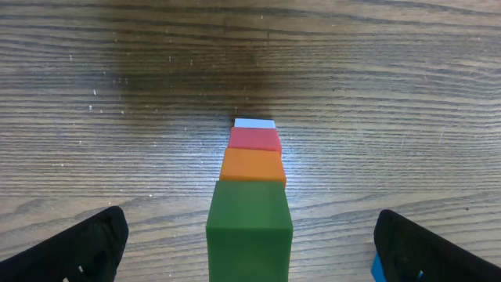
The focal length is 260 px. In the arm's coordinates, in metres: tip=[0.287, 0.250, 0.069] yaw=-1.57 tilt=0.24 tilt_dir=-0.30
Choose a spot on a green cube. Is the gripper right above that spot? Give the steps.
Green cube: at (250, 223)
Where the gripper would land: (251, 219)
Offset right in the picture ~ 0.000 m
Offset up in the picture ~ 0.011 m
Picture right, in the arm's axes = (cos(yaw), sin(yaw)) = (cos(-1.57), sin(-1.57)) = (0.001, -1.000)
Picture up, in the arm's axes = (-sin(yaw), cos(yaw)) = (1.000, 0.001)
Move = offset right * picture right + offset up * picture up = 0.000 * (0.001, -1.000) + 0.011 * (1.000, 0.001) = (0.011, 0.000) m
Target = tip + move = (0.287, 0.250) + (0.011, 0.000) = (0.298, 0.250) m
Length of the move = sqrt(0.011**2 + 0.000**2) = 0.011 m
Lined up (within 0.02 m)? 0.011 < 0.02, so yes
